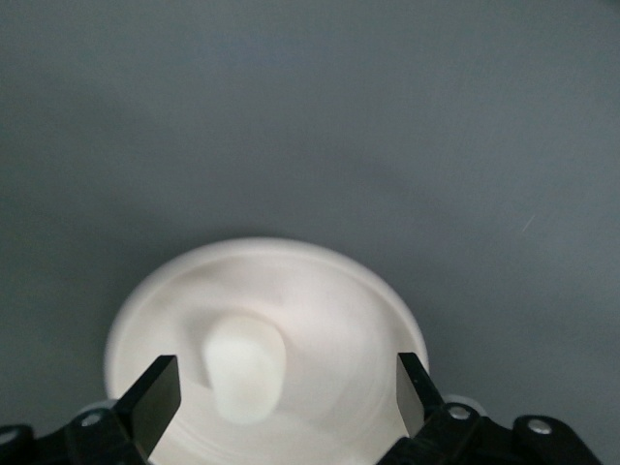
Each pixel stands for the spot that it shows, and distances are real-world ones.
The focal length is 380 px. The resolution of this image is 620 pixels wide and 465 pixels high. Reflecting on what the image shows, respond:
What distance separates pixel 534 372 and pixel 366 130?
207mm

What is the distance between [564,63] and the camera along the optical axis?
202 millimetres

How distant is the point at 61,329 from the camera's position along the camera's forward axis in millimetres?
253

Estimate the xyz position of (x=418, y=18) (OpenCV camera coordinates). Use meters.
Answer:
(0.055, -0.114, 0.196)

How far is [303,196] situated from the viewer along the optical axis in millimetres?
225

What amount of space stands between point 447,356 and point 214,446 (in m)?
0.17

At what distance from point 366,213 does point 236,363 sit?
0.13 meters

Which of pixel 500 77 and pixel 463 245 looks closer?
pixel 500 77

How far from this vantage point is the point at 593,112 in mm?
210

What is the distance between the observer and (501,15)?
19.5 centimetres

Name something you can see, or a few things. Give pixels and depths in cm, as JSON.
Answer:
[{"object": "off-white bun", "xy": [241, 368], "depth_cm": 25.0}, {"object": "plate", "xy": [339, 280], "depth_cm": 23.1}]

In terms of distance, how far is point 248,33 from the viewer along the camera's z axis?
0.649ft

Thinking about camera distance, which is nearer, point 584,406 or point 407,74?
point 407,74

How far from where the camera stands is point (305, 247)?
22.9 cm

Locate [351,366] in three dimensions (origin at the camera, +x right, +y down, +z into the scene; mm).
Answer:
(25, 87, 250)

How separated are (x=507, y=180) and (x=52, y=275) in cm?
29.0

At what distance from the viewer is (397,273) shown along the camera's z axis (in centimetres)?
23.9

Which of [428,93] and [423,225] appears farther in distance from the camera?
[423,225]
